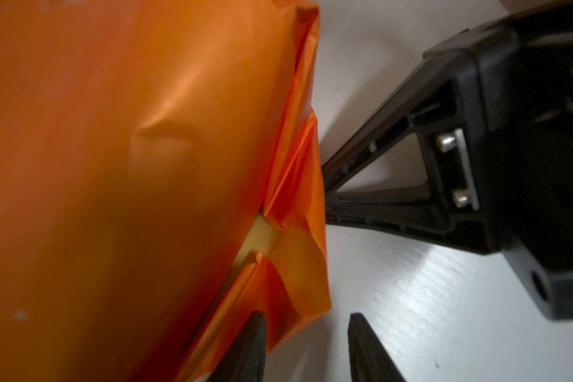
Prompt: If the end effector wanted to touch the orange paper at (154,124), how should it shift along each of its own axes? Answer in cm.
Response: Left 3.7 cm, up 7.9 cm, back 0.5 cm.

